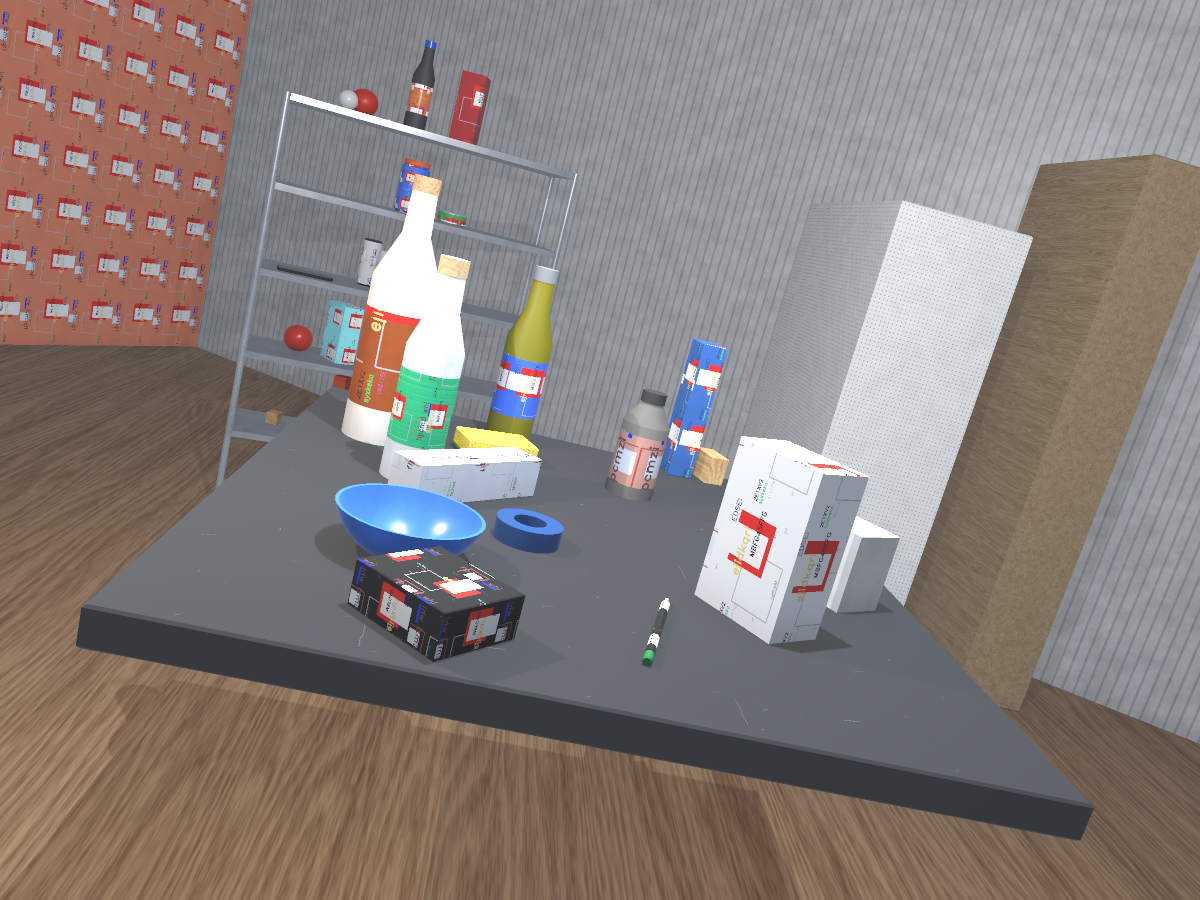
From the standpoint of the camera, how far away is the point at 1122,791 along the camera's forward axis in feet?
8.088

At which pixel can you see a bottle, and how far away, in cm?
(430,369), 94.3 cm

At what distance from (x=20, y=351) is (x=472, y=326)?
5.861 feet

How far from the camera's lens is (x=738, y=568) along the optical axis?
83.2cm

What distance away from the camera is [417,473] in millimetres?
903

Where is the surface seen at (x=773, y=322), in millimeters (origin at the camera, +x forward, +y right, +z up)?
(3405, 619, 455)

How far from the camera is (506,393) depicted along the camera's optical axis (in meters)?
1.215

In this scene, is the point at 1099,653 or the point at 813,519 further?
the point at 1099,653

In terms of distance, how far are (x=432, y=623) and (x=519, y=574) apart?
0.194 meters

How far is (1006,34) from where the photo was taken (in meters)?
2.998

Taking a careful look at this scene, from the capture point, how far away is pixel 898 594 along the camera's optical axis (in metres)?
2.779

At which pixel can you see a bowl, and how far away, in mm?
(406, 519), 829 mm

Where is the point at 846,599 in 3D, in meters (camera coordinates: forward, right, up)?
(0.926, 0.239, -0.145)

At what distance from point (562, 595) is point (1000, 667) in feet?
7.757

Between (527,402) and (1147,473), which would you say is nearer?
(527,402)

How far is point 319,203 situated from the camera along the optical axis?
4.258 meters

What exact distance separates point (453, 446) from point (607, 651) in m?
0.508

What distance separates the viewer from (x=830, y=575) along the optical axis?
82.1 centimetres

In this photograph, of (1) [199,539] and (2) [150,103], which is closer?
(1) [199,539]
